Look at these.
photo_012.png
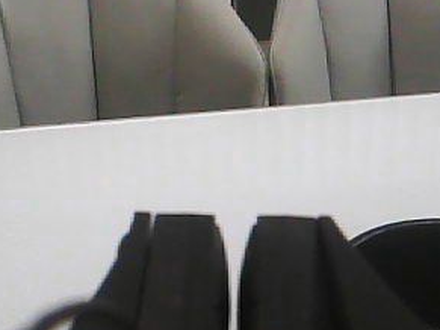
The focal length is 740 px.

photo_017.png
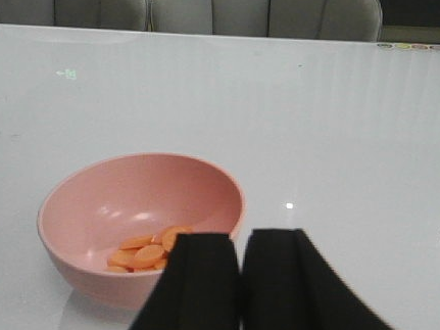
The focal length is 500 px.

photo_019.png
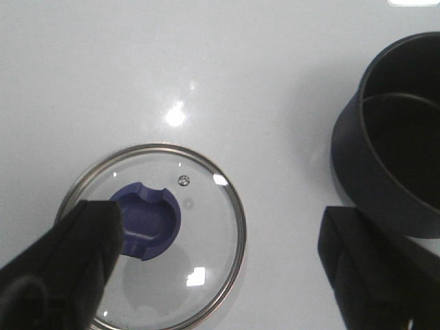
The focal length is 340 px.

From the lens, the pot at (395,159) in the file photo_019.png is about thirty-four centimetres away.
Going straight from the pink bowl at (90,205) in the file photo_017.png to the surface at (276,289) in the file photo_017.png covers thirty centimetres.
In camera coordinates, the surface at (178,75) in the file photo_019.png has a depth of thirty-seven centimetres.
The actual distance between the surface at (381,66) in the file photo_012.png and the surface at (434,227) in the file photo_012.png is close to seventy-four centimetres.
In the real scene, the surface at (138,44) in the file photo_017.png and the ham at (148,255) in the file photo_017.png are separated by fifty-one centimetres, point to point.
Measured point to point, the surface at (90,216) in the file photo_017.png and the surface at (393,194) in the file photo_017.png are twenty-six centimetres apart.
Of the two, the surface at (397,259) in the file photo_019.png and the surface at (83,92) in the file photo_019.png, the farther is the surface at (83,92) in the file photo_019.png.
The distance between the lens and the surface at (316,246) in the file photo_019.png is thirty-one centimetres.
